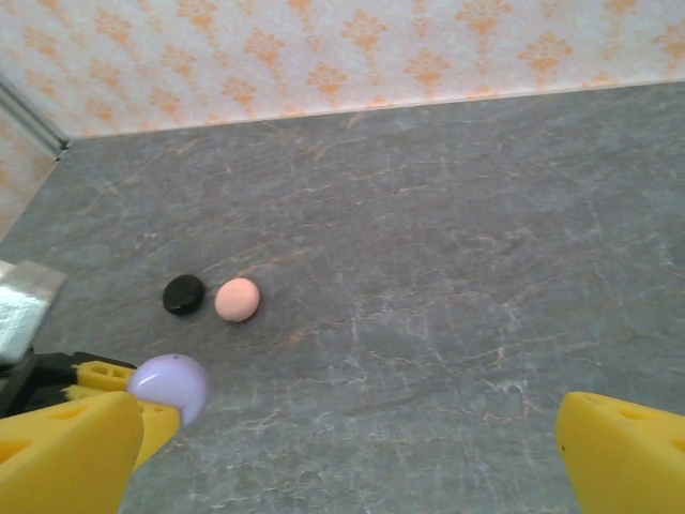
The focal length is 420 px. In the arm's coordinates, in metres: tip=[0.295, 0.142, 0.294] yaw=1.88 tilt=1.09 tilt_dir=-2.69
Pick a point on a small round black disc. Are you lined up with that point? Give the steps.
Small round black disc: pixel (184, 293)
Where the gripper would land, going straight down: (449, 504)
Gap right in the image ≈ -0.262 m
Gap up in the image ≈ 0.210 m
Image right, in the arm's axes = (cos(yaw), sin(yaw)) = (cos(1.88), sin(1.88)) = (-0.304, 0.953)
Image up, in the arm's axes = (-sin(yaw), cos(yaw)) = (-0.953, -0.304)
Move = gap right × image right + gap up × image up = -0.262 × (-0.304, 0.953) + 0.210 × (-0.953, -0.304) = (-0.120, -0.314) m
New position = tip + move = (0.295, 0.142) + (-0.120, -0.314) = (0.175, -0.172) m
Length of the move = √((-0.120)² + (-0.314)²) = 0.336 m
Lined up (within 0.02 m)? 0.336 ≥ 0.02, so no
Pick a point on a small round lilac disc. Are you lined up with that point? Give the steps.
Small round lilac disc: pixel (172, 379)
Where the gripper would land, going straight down: (449, 504)
Gap right in the image ≈ -0.144 m
Gap up in the image ≈ 0.059 m
Image right, in the arm's axes = (cos(yaw), sin(yaw)) = (cos(1.88), sin(1.88)) = (-0.304, 0.953)
Image up, in the arm's axes = (-sin(yaw), cos(yaw)) = (-0.953, -0.304)
Move = gap right × image right + gap up × image up = -0.144 × (-0.304, 0.953) + 0.059 × (-0.953, -0.304) = (-0.012, -0.155) m
New position = tip + move = (0.295, 0.142) + (-0.012, -0.155) = (0.283, -0.013) m
Length of the move = √((-0.012)² + (-0.155)²) = 0.155 m
Lined up (within 0.02 m)? 0.155 ≥ 0.02, so no
